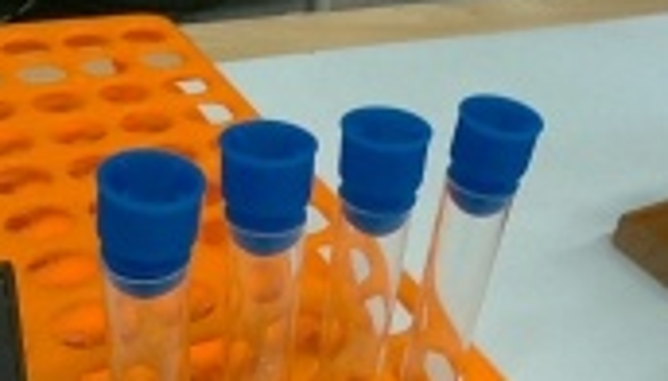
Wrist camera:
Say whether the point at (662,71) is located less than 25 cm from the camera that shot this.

no

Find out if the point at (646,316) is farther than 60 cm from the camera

no

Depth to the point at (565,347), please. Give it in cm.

~28.2 cm

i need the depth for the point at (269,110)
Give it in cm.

~40.5 cm

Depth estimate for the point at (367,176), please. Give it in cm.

~15.1 cm

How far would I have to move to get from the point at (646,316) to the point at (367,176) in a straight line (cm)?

~19.1 cm

